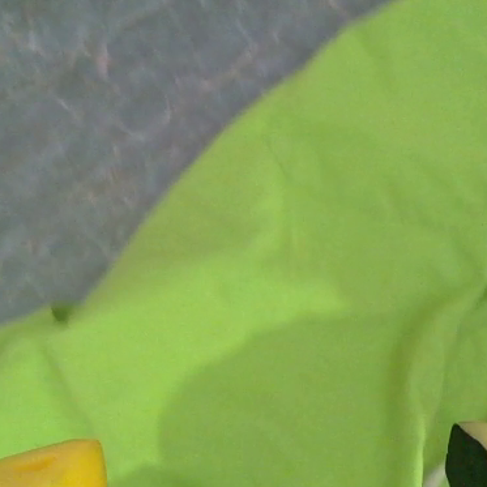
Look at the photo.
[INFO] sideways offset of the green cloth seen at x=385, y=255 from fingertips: right 0.065 meters
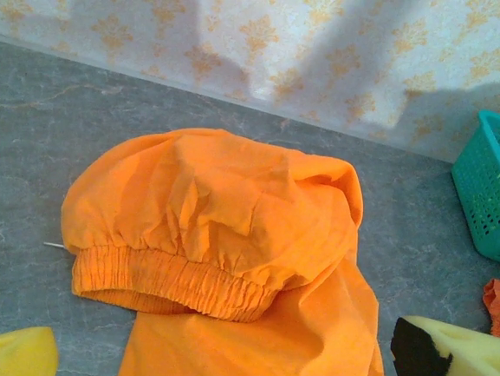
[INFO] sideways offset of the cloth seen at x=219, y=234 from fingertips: left 0.003 meters
